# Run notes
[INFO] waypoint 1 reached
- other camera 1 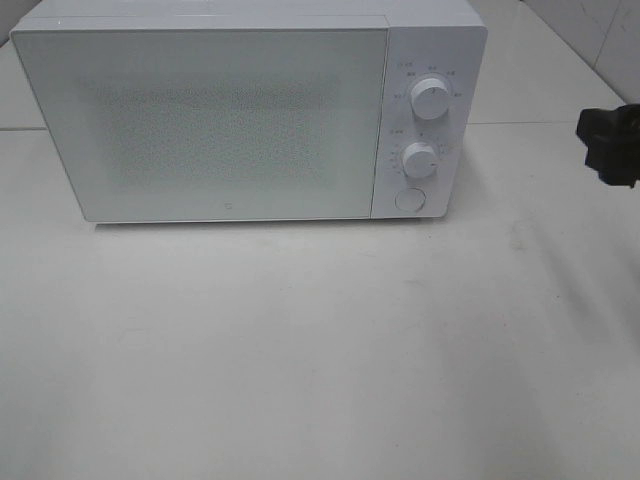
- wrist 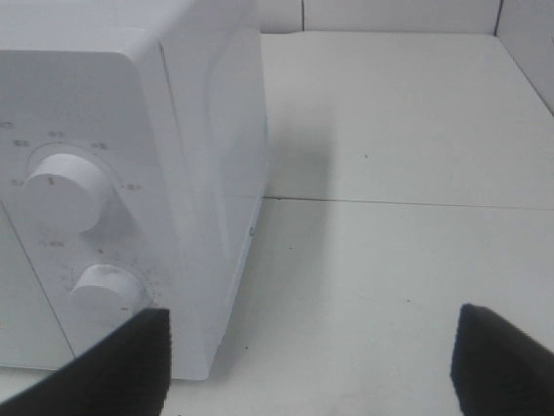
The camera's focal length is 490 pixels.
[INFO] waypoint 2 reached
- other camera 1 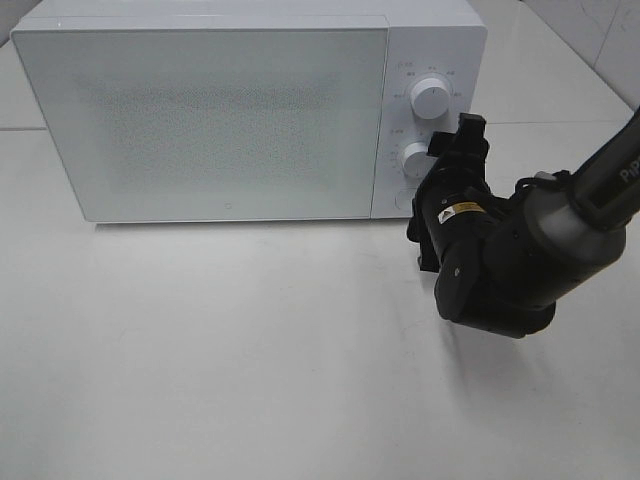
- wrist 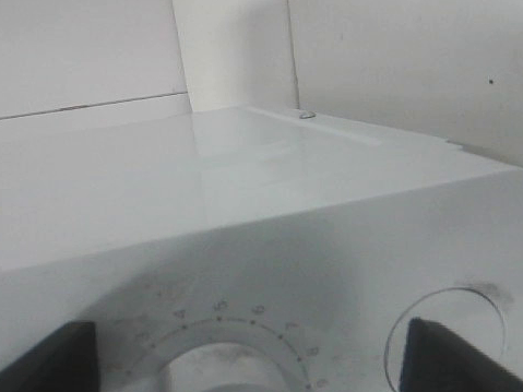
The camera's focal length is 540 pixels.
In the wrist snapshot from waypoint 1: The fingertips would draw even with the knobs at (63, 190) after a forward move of 12.3 cm.
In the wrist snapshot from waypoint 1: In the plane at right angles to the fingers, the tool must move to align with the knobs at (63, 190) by 11.5 cm left and 0.0 cm up.
